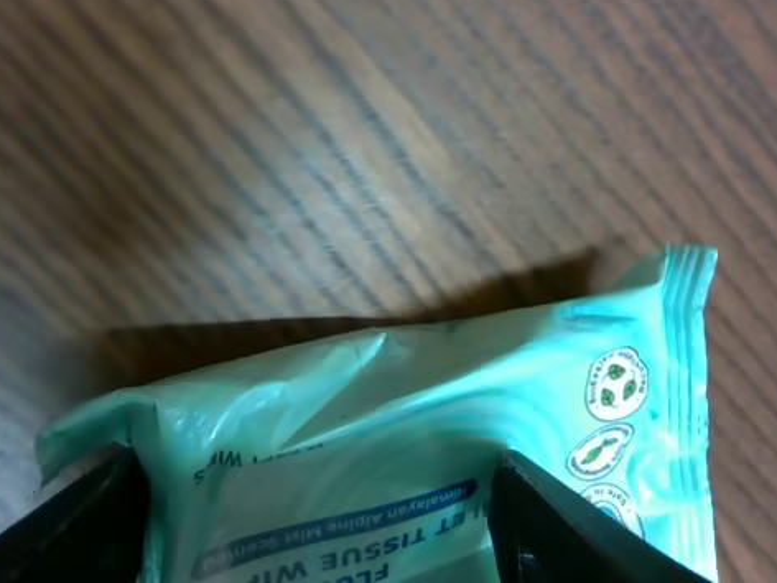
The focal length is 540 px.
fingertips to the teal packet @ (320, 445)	right: 0.0 inches, up: 0.5 inches, back: 0.2 inches
